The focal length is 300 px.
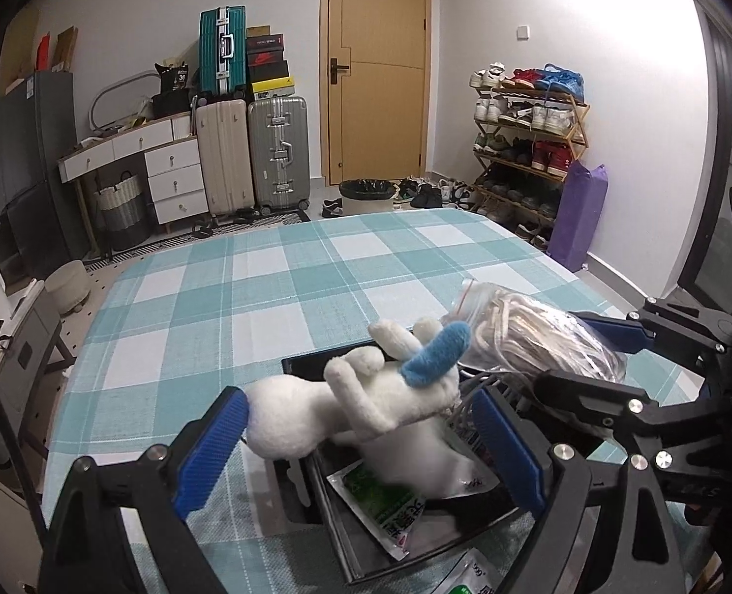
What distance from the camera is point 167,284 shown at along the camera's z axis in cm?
35.2

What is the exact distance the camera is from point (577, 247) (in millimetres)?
1209

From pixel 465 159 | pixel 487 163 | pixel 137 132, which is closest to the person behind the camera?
pixel 137 132

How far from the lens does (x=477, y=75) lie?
134.6 centimetres

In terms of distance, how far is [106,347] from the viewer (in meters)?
0.244

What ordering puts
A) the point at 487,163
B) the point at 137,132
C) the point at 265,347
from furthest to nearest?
the point at 487,163, the point at 137,132, the point at 265,347

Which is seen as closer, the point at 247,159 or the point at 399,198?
the point at 247,159

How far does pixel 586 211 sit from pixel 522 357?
1413 millimetres

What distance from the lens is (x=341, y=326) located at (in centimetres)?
29.3

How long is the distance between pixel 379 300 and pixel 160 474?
28.7 cm

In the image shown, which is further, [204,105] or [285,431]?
[204,105]

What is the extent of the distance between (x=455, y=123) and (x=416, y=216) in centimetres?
206.5

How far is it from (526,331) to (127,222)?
6.764 ft

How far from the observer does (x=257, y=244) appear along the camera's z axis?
0.444m

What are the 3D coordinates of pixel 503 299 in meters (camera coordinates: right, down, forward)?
(0.073, 0.001, 0.147)

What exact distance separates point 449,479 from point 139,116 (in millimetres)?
2038

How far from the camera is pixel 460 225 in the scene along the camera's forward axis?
52.7cm

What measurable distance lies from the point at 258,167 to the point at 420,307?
1.660 m

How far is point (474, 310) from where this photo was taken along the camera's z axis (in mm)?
156

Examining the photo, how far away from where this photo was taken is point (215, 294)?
0.333 metres

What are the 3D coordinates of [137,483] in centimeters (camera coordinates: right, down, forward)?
(-5.8, 4.7, 4.9)

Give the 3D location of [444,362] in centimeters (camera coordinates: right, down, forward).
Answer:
(3.0, 2.5, 11.1)

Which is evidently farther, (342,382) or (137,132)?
(137,132)
